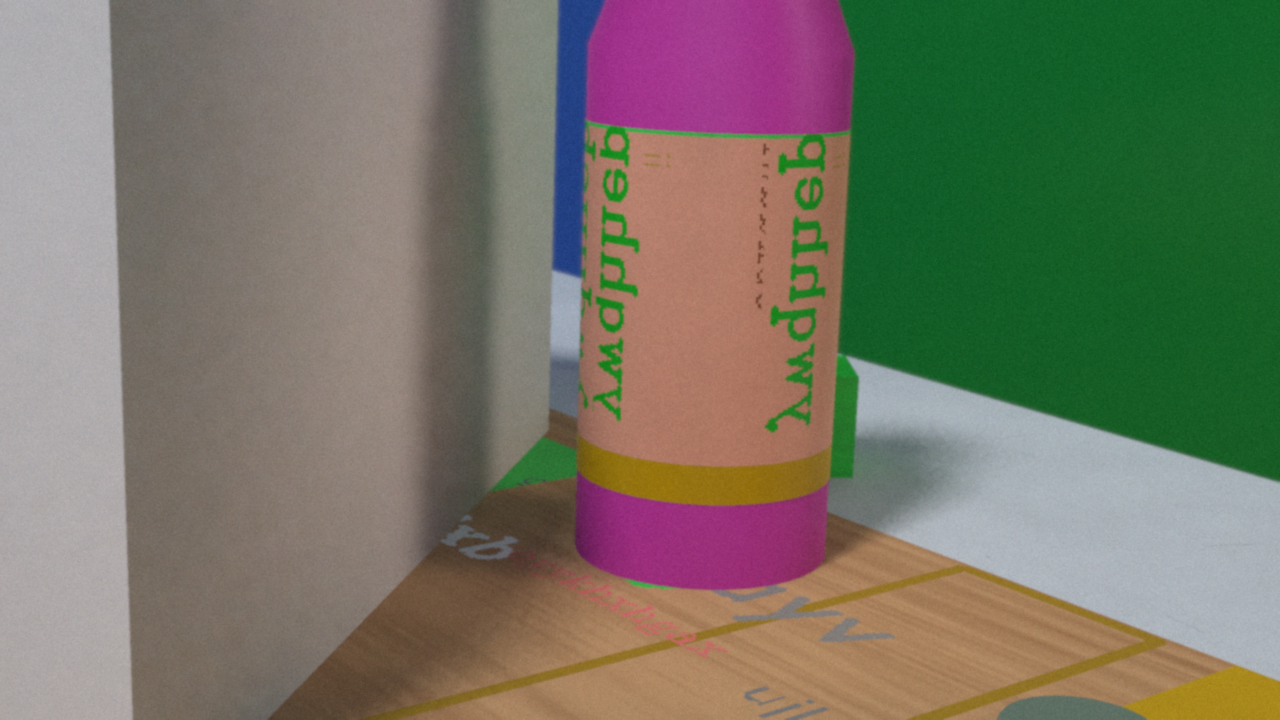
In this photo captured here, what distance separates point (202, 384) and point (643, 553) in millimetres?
104

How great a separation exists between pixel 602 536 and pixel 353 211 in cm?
7.7

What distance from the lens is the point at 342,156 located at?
9.44 inches

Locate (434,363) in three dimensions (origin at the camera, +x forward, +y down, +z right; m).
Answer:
(0.292, 0.001, -0.036)

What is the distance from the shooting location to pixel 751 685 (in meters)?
0.24

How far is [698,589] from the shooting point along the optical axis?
0.28 metres

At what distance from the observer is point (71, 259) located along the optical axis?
177 millimetres

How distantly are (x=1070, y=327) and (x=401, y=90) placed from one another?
1.601ft

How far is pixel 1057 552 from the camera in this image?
12.23 inches

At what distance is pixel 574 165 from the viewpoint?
326.6cm

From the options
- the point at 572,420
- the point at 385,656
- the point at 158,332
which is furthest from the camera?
the point at 572,420

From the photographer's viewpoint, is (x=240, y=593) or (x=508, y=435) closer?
(x=240, y=593)

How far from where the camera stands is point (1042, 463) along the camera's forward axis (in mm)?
372

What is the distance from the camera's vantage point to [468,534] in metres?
0.31

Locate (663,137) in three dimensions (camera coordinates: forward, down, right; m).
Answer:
(0.269, -0.036, 0.004)

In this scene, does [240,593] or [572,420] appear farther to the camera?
[572,420]

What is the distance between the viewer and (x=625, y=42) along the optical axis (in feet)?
0.89

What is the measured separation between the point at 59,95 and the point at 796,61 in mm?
128

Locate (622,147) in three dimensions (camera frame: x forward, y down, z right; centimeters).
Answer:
(27.3, -3.5, -0.3)

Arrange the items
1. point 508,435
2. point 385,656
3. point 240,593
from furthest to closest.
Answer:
point 508,435 → point 385,656 → point 240,593

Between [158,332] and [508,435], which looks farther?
[508,435]

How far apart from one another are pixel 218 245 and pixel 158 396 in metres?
0.02

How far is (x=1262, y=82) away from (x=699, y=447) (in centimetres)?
41.6
